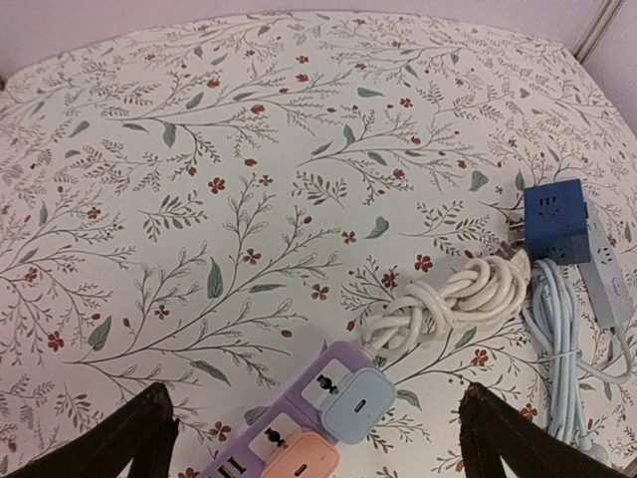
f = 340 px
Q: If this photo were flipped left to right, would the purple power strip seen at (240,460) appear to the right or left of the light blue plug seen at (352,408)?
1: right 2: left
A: 1: right
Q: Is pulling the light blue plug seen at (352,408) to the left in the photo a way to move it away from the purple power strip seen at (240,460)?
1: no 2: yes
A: 1: no
